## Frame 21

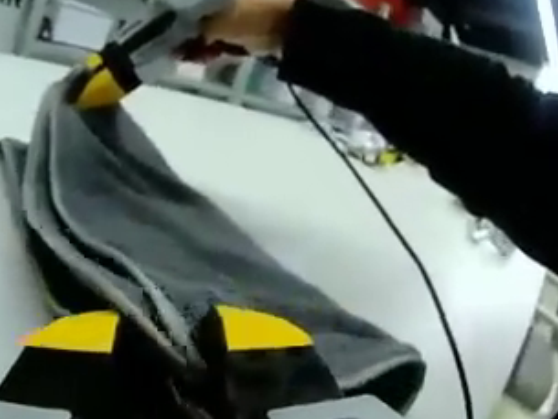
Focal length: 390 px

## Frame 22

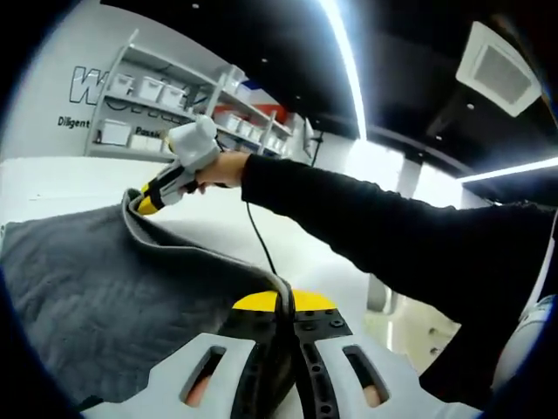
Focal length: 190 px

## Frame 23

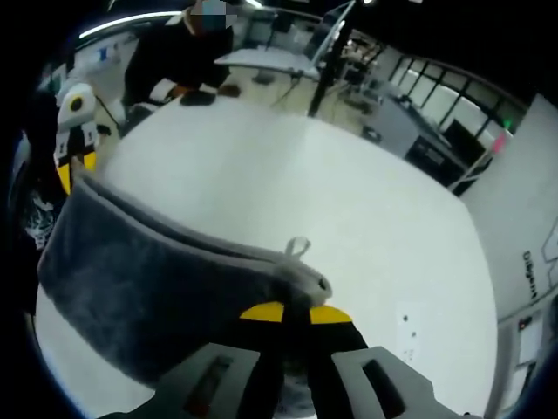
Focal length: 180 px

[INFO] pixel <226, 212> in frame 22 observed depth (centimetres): 51.5
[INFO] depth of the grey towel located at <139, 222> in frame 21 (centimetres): 25.9
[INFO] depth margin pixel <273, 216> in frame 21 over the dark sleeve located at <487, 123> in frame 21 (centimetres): 15.4
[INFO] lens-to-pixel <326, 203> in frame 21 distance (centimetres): 59.9
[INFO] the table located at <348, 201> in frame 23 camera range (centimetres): 30.2
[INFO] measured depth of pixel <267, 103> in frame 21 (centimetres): 306.2
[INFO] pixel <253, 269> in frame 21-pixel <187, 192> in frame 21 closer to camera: pixel <253, 269> in frame 21
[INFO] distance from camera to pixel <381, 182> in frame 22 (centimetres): 492.3
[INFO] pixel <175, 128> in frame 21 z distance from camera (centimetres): 68.7
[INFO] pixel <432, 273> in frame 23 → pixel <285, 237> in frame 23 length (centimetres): 29.5
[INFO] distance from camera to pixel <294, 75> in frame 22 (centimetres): 298.0
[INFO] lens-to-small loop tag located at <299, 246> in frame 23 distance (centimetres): 22.8
